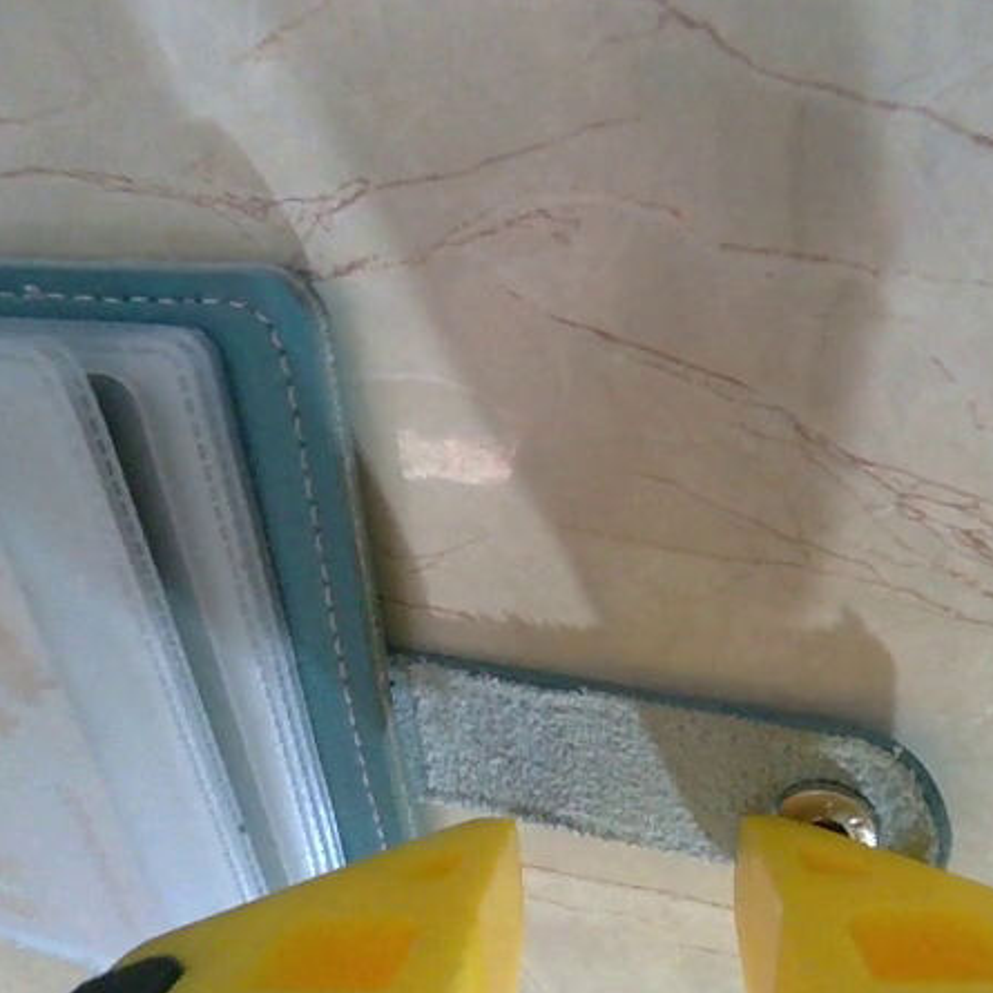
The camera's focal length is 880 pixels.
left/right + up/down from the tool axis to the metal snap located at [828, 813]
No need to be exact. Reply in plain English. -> Before approaching the metal snap located at [828, 813], the arm must first move 2 cm to the right and 1 cm up.
